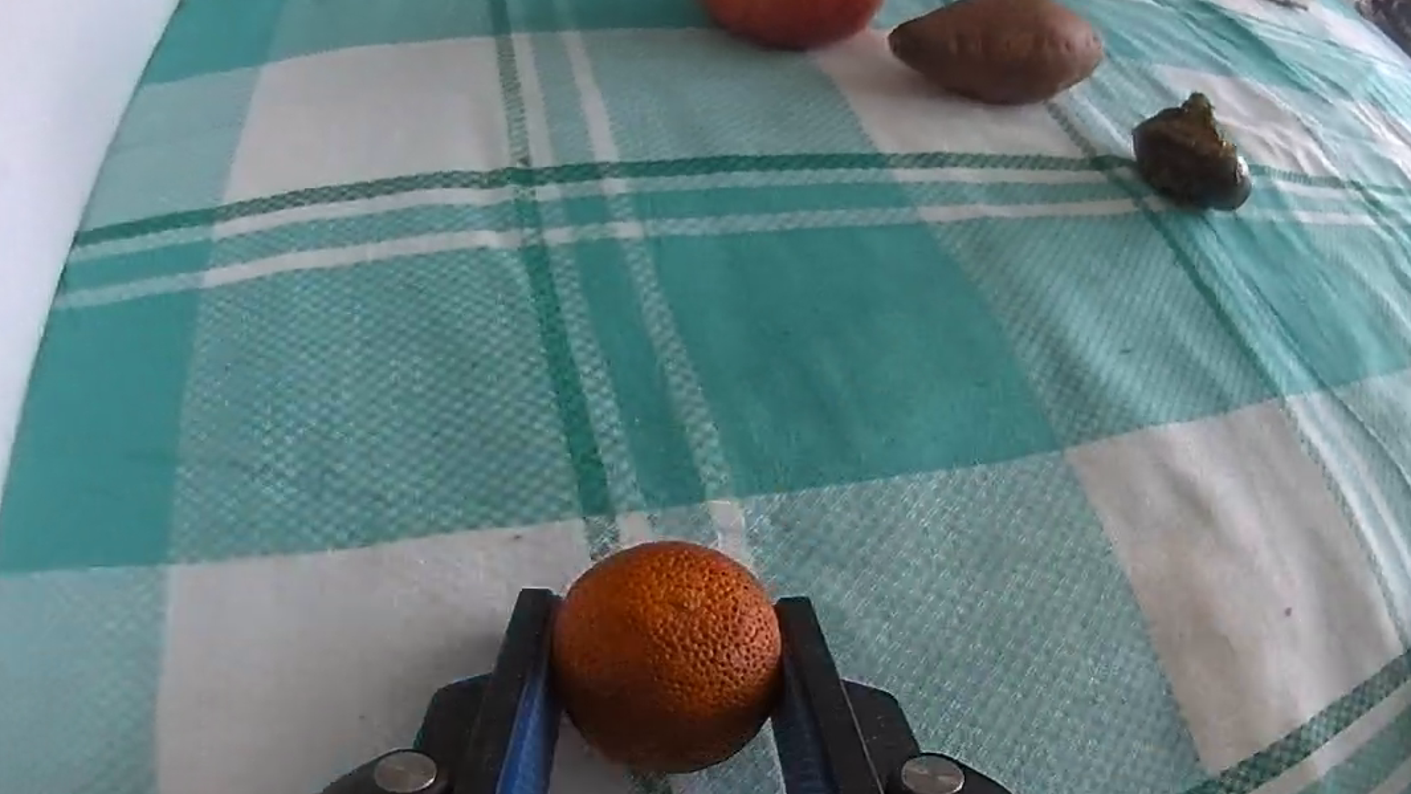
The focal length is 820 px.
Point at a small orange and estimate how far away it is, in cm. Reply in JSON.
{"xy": [668, 640], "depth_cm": 9.6}
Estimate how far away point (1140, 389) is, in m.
0.170
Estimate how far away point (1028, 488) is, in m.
0.152
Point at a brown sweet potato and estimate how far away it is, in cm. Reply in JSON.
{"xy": [999, 48], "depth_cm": 21.9}
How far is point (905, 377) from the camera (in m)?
0.166
